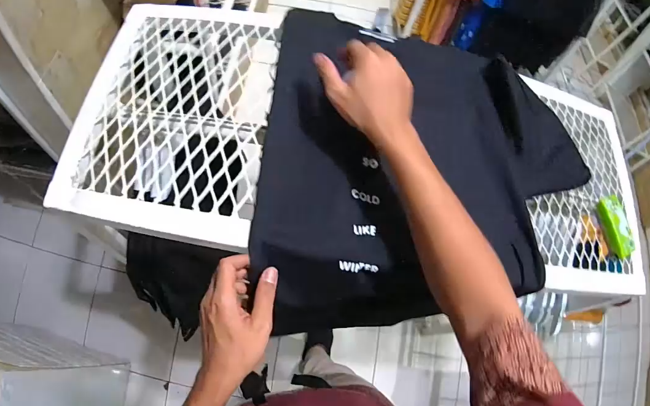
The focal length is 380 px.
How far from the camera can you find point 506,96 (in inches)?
21.23

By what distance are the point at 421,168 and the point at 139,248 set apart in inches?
20.34

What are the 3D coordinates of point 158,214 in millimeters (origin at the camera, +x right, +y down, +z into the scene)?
(-203, 14, 432)

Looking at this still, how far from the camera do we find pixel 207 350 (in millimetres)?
369

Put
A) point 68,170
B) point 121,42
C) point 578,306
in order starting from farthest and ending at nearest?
point 578,306 → point 121,42 → point 68,170

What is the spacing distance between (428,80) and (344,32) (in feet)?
0.51

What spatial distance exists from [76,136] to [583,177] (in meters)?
0.81

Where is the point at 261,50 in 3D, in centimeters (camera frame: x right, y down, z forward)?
(-9.5, -23.6, 54.7)

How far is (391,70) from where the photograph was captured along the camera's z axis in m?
0.41

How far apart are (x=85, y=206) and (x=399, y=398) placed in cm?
138.5

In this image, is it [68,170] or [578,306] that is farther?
[578,306]

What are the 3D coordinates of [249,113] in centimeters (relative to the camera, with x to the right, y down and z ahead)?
(-10.3, -12.3, 50.5)

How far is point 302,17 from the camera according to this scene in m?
0.56

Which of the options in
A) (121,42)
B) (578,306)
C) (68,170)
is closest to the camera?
(68,170)

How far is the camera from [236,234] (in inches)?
17.27

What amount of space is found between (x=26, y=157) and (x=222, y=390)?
3.233 ft

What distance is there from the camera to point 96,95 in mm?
468

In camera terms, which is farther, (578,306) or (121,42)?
(578,306)

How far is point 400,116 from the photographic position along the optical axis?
0.40m

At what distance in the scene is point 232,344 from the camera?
1.190 feet

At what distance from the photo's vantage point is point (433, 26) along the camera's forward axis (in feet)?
5.77

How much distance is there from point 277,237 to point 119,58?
1.265ft
